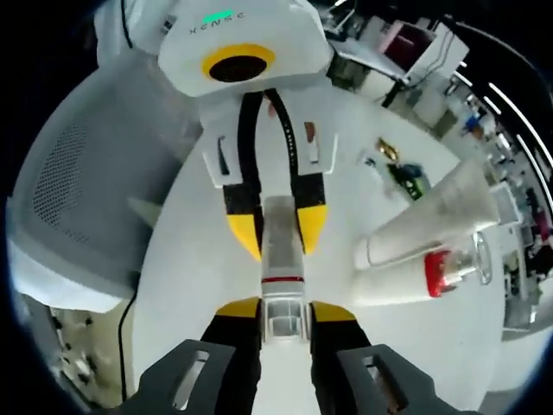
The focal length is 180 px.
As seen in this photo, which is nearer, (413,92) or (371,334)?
(371,334)

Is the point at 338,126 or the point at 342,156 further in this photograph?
the point at 338,126

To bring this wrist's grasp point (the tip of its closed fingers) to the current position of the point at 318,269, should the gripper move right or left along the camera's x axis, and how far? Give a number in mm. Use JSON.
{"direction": "right", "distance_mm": 25}

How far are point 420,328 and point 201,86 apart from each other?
0.383m

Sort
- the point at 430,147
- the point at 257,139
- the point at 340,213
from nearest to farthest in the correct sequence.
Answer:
the point at 340,213 < the point at 257,139 < the point at 430,147

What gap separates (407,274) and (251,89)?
177 millimetres

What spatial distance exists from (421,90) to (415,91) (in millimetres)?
159

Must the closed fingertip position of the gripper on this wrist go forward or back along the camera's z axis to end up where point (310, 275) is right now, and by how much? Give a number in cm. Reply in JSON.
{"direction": "forward", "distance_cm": 8.1}

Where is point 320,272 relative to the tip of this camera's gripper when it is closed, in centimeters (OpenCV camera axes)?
(2.8, 1.3, 8.5)

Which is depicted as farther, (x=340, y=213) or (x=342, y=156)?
(x=342, y=156)

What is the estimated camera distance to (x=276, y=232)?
5.26 inches

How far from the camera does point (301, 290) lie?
0.107 m

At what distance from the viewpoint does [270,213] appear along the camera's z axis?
0.480 ft

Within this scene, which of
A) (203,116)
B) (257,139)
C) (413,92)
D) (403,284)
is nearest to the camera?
(203,116)

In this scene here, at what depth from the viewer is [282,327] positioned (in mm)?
92

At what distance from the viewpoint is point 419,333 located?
0.643ft

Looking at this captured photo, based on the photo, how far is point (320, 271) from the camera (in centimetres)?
21.3

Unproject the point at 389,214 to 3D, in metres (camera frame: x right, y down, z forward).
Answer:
(0.170, -0.003, 0.277)

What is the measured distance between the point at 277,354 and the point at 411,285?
15.3 centimetres

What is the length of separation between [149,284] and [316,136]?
0.230 meters

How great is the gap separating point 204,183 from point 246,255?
0.379 ft

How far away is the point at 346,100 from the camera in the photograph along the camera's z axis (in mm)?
433

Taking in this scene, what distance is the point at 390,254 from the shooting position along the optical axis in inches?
6.56

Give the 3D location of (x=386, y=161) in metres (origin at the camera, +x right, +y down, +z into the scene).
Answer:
(0.211, -0.119, 0.341)

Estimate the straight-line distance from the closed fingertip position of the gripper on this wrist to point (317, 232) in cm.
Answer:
4.6

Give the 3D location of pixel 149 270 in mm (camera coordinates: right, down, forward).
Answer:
(-166, 64, 167)

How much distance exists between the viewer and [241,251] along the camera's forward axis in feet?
0.670
